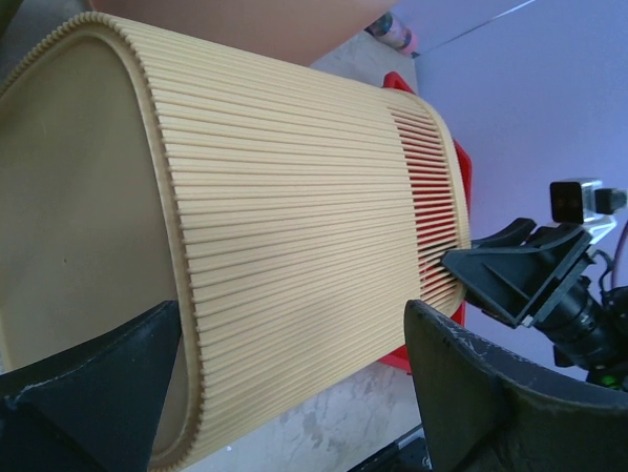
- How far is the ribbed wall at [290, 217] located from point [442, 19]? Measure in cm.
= 76.0
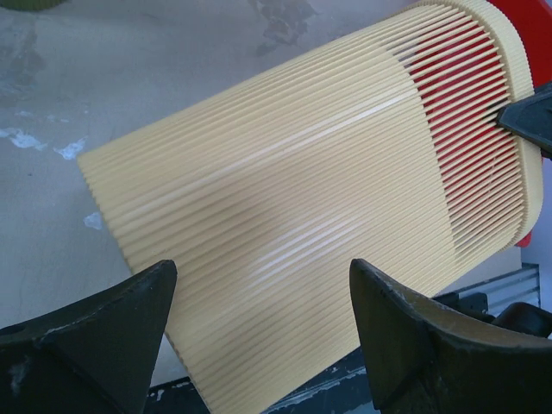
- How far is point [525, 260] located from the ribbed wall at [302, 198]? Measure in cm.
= 75.8
